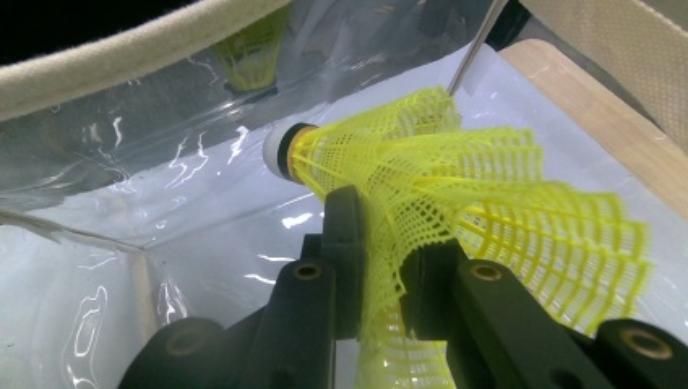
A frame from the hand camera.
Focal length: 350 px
**Given the point at (429, 303) and the point at (31, 315), return the one closer to the camera.**
Between the point at (429, 303) and the point at (31, 315), the lens is nearest to the point at (429, 303).

**Report the depth value at the point at (104, 76). No need to be exact.**
Seen from the camera, the point at (104, 76) lies at a depth of 7 cm.

**I'm checking: the point at (211, 219) further than 40 cm from the camera? Write 1 for yes and 0 for no.**
0

**What is the distance between the point at (171, 242) and the point at (104, 76), measured point to point? No need to be exact.**
The real-world distance between the point at (171, 242) and the point at (104, 76) is approximately 21 cm.

**Depth to the point at (435, 289), please. No need to be exact.**
Relative to the camera, the point at (435, 289) sits at a depth of 8 cm.

**Please report the distance between the lens and the point at (171, 242). No need to be exact.**
The point at (171, 242) lies at roughly 25 cm from the camera.

